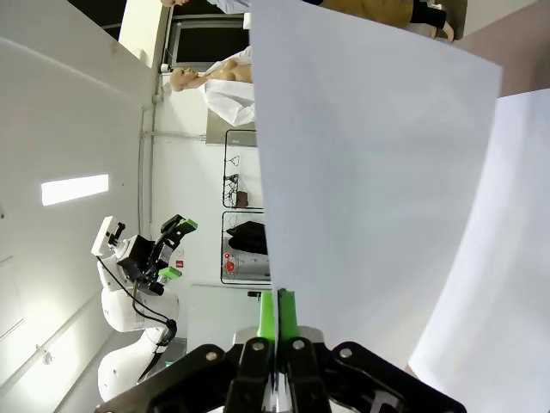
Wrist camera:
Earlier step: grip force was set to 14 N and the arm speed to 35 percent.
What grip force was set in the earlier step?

The grip force was set to 14 N.

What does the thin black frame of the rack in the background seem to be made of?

Metal

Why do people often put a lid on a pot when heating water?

A lid keeps heat and steam in, so the water boils sooner.

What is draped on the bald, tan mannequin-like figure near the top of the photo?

A white garment or cloth

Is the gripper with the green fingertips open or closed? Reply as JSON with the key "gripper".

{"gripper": "closed"}

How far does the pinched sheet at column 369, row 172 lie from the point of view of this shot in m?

Around 0.15 m.

